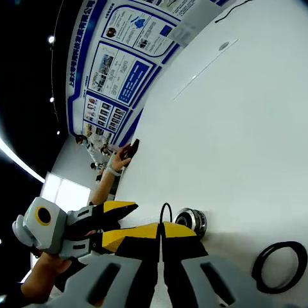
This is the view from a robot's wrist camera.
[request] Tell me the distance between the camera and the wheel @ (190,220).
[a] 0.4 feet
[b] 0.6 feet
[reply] [a]
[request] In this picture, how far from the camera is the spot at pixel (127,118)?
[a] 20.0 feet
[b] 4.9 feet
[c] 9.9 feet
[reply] [c]
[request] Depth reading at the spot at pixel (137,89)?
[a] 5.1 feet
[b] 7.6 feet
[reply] [b]
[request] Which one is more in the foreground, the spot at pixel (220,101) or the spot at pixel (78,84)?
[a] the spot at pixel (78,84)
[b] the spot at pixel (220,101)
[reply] [b]
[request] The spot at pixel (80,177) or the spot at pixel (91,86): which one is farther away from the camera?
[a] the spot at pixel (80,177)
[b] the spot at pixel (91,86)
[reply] [a]
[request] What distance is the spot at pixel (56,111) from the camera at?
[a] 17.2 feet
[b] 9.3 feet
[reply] [b]
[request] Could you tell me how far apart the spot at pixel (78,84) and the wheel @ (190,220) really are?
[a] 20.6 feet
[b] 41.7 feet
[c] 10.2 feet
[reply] [c]
